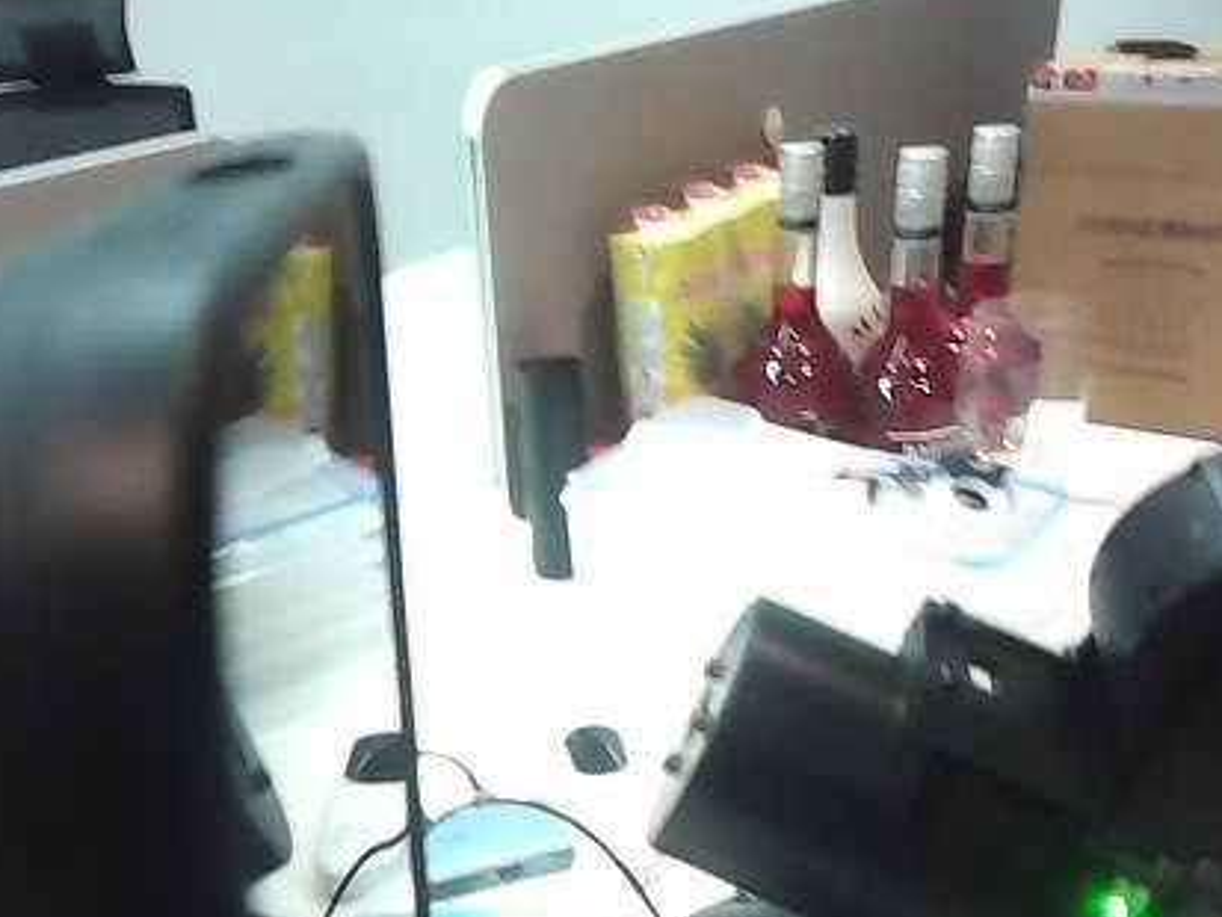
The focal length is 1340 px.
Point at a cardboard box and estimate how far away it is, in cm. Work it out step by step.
Location: (1199, 190)
Edges: (1179, 430), (1206, 52)
Span in pixels = √((1206 - 1179)² + (430 - 52)²) = 379 px
Physical span ≈ 29.7 cm
Distance from the camera = focal length · physical span / span in pixels = 1340 · 29.7 / 379 = 105.0 cm
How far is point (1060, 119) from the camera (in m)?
1.120
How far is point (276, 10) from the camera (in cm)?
295.8
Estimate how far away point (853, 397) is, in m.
0.975
